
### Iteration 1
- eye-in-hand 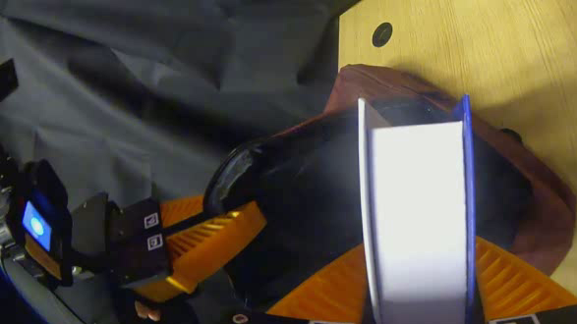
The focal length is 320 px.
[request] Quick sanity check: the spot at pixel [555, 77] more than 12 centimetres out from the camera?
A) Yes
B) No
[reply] A
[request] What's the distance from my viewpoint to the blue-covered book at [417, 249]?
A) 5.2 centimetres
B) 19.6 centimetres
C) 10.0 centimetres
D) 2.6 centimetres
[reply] C
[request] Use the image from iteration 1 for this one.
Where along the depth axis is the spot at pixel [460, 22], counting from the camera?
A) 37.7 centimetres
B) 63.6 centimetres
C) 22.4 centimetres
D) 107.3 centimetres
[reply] A

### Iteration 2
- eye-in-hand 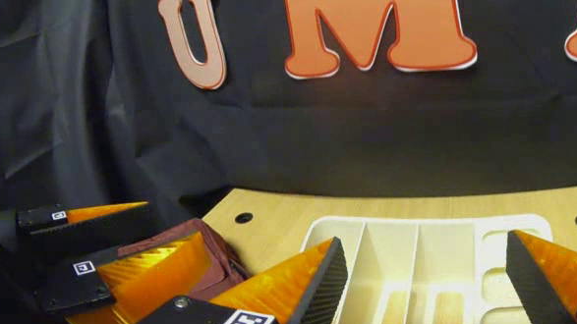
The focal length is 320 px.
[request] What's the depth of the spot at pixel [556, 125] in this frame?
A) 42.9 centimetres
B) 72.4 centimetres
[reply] A
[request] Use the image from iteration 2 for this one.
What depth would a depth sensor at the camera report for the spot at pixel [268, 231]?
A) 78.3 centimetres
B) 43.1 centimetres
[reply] A
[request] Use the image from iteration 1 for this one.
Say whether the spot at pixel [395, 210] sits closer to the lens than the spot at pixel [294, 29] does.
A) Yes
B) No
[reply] A
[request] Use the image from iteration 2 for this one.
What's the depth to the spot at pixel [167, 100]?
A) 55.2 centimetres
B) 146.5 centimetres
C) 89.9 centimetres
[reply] C
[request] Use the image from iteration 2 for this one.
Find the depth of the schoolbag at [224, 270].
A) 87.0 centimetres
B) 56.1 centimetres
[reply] B
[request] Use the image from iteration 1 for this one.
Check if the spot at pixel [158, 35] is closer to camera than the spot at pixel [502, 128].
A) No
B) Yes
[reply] A
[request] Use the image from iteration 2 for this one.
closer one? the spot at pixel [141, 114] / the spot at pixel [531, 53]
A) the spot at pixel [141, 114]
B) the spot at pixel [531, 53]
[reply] B
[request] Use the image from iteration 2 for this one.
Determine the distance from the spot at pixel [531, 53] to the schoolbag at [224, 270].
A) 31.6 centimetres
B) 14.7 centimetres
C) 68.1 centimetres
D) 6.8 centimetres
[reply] C
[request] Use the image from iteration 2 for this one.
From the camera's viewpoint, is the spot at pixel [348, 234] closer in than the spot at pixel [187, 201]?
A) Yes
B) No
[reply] A
